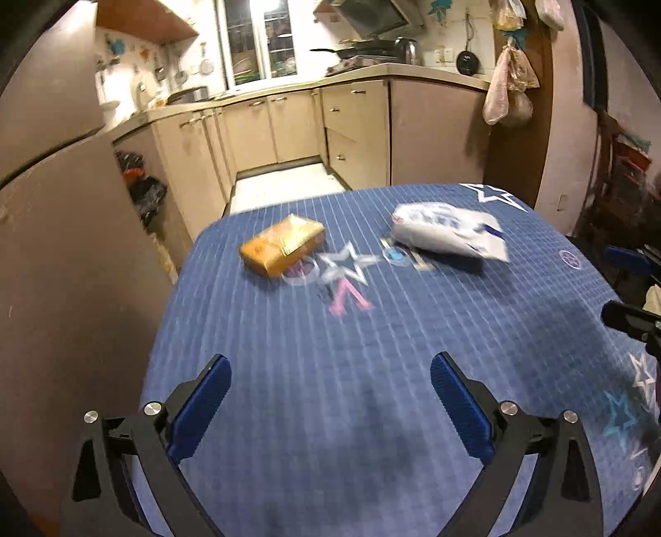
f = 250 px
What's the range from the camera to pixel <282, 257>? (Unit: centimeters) 26.0
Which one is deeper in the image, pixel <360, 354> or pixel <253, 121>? pixel <253, 121>
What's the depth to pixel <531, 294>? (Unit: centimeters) 20.9
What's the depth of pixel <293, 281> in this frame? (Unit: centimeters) 25.8
